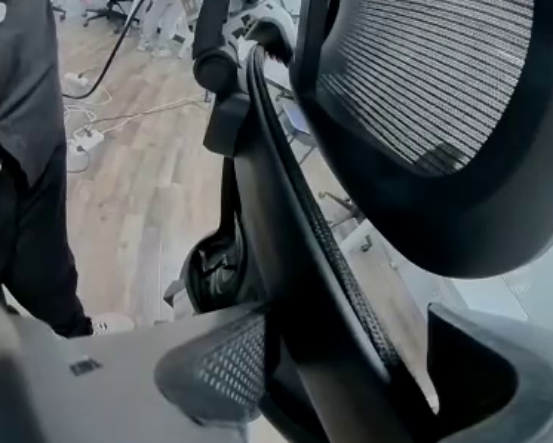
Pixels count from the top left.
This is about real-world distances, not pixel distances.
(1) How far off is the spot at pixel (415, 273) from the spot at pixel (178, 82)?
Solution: Roughly 271.6 centimetres in a straight line.
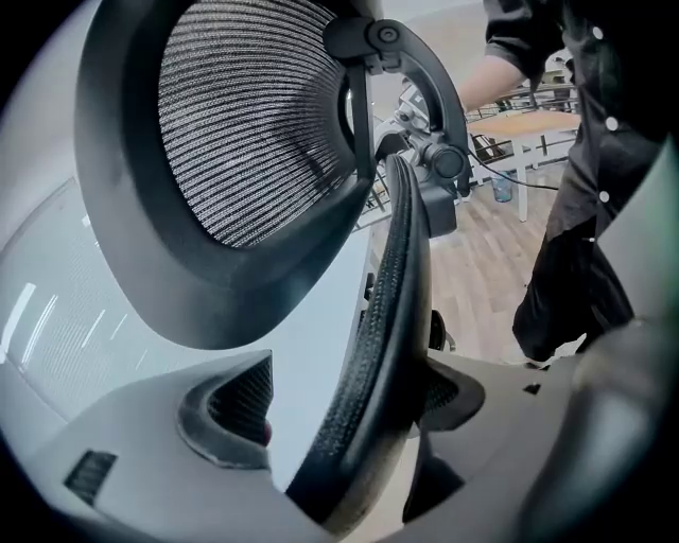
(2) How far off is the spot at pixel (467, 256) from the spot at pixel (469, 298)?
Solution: Roughly 37.6 centimetres in a straight line.
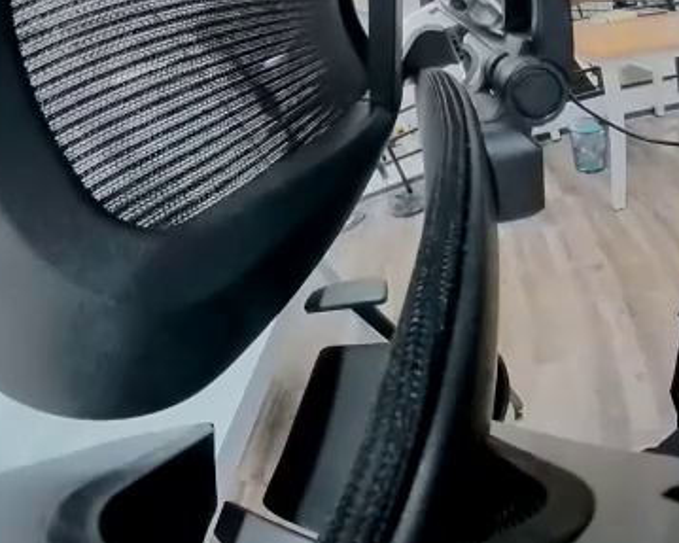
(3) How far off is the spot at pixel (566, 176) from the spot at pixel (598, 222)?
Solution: Roughly 43.7 centimetres in a straight line.
